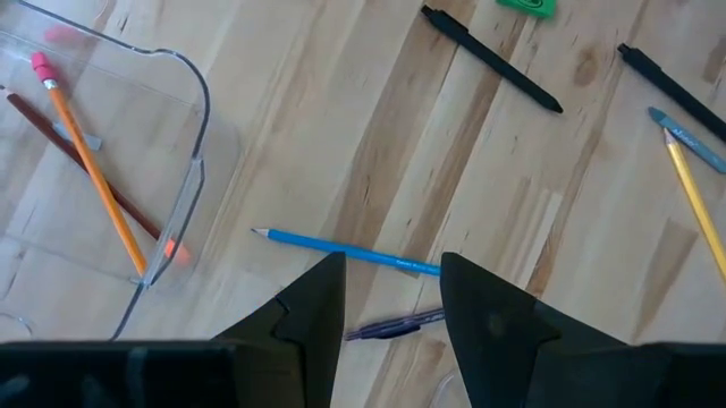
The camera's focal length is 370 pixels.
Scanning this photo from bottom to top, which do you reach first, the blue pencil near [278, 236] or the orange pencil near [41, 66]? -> the blue pencil
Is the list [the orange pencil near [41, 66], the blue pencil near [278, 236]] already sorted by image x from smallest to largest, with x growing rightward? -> yes
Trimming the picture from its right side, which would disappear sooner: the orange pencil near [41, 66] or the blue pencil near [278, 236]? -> the blue pencil
